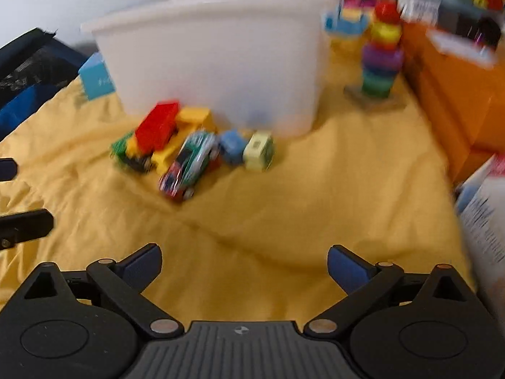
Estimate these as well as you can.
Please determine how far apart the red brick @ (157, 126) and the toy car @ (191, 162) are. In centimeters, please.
That's roughly 5.2 centimeters.
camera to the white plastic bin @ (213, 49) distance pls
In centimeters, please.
20.8 centimeters from the camera.
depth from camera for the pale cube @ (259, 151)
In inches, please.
Estimated at 8.7 inches.
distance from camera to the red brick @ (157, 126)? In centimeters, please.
Depth: 22.9 centimeters.
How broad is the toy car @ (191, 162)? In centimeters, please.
It measures about 2.6 centimeters.
